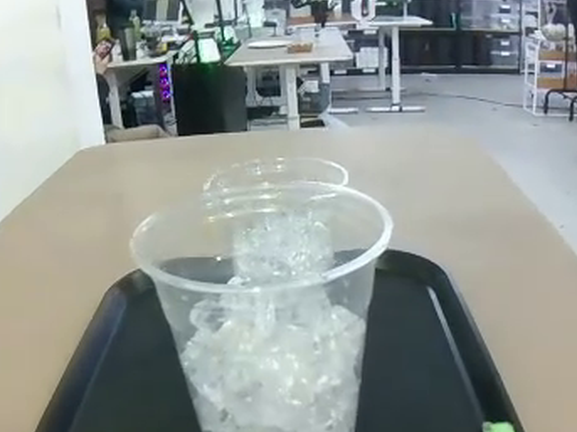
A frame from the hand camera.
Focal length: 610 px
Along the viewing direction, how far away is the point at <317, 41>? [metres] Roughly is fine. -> About 3.31 metres from the camera.
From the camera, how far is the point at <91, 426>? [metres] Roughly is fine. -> Maybe 0.32 metres.
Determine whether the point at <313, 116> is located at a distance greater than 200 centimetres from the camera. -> Yes.
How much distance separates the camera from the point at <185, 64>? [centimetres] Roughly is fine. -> I'd say 285 centimetres.
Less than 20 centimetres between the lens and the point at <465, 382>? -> No.
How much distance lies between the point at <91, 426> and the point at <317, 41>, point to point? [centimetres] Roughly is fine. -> Approximately 319 centimetres.
